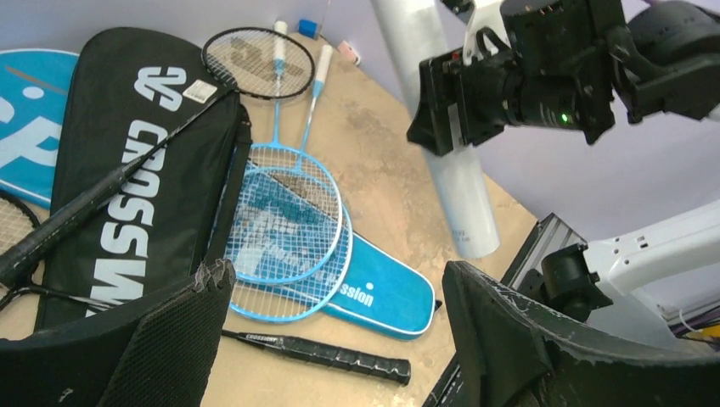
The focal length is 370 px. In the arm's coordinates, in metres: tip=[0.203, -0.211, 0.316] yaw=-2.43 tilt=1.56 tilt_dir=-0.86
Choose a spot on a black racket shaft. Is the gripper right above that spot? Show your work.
Black racket shaft: pixel (303, 349)
Going straight down, the gripper lands: below the image
Gap right in the image ≈ 0.039 m
Gap up in the image ≈ 0.071 m
Image right, in the arm's axes = (cos(yaw), sin(yaw)) = (cos(-2.43), sin(-2.43)) = (-0.757, -0.653)
Image up, in the arm's axes = (-sin(yaw), cos(yaw)) = (0.653, -0.757)
Move = gap right × image right + gap up × image up = 0.039 × (-0.757, -0.653) + 0.071 × (0.653, -0.757) = (0.017, -0.079) m
Target = tip + move = (0.203, -0.211) + (0.017, -0.079) = (0.220, -0.290) m
Length of the move = √(0.017² + (-0.079)²) = 0.081 m
Lined up (within 0.02 m)? 0.081 ≥ 0.02, so no
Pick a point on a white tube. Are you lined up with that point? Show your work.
White tube: pixel (475, 231)
Going straight down, the gripper lands: below the image
Gap right in the image ≈ 0.231 m
Gap up in the image ≈ 0.218 m
Image right, in the arm's axes = (cos(yaw), sin(yaw)) = (cos(-2.43), sin(-2.43)) = (-0.757, -0.653)
Image up, in the arm's axes = (-sin(yaw), cos(yaw)) = (0.653, -0.757)
Move = gap right × image right + gap up × image up = 0.231 × (-0.757, -0.653) + 0.218 × (0.653, -0.757) = (-0.033, -0.316) m
Target = tip + move = (0.203, -0.211) + (-0.033, -0.316) = (0.170, -0.527) m
Length of the move = √((-0.033)² + (-0.316)²) = 0.318 m
Lined up (within 0.02 m)? 0.318 ≥ 0.02, so no
